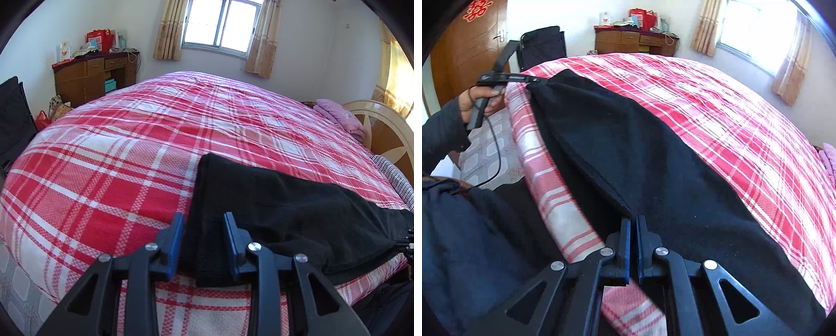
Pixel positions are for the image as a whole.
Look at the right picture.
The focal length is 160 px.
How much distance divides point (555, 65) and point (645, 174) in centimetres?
52.7

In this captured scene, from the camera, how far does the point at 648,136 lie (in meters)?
0.216

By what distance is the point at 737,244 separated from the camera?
14.3 cm

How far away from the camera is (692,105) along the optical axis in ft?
1.120

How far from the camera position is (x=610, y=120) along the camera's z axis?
0.232 m

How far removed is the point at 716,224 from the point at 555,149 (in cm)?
23.9

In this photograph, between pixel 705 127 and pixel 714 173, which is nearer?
pixel 714 173

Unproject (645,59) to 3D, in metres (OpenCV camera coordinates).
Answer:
(0.070, -0.542, 0.575)

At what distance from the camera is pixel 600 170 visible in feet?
0.557

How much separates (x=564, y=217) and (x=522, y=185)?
13.2cm

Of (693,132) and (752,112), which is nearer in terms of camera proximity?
(693,132)

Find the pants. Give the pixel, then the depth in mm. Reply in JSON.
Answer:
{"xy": [629, 142], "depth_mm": 206}

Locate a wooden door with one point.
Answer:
(468, 51)

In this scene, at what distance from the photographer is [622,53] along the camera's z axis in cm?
58.9

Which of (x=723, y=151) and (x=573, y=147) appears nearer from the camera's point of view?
(x=573, y=147)

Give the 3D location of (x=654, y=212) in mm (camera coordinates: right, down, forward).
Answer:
(25, 35, 158)

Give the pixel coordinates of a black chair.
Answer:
[540, 43]

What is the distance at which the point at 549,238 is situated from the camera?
0.171 metres

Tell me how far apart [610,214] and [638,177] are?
0.051 metres

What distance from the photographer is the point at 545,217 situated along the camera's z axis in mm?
177
